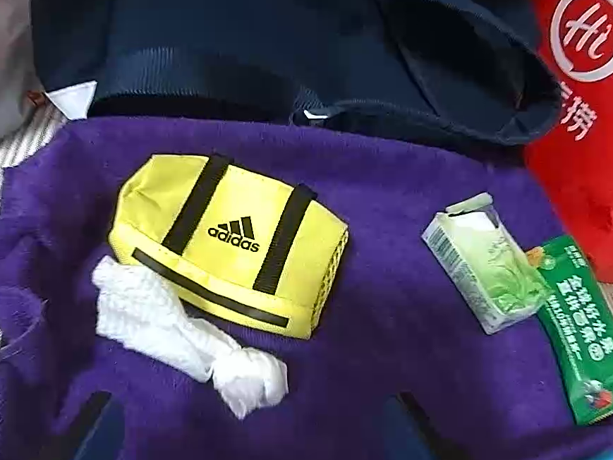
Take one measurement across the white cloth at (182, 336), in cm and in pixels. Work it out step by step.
Real size ≈ 8.5 cm
Opposite edges: (93, 283), (283, 396)
Size in pixels = √((283 - 93)² + (396 - 283)²) = 221 px
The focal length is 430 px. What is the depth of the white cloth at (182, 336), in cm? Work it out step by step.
Distance = focal length × real size / size in pixels = 430 × 8.5 / 221 = 16.5 cm
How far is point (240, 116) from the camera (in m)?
0.240
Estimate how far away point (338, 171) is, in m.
0.252
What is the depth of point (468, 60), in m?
0.246
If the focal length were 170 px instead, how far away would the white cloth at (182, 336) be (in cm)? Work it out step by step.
Distance = focal length × real size / size in pixels = 170 × 8.5 / 221 = 6.5 cm
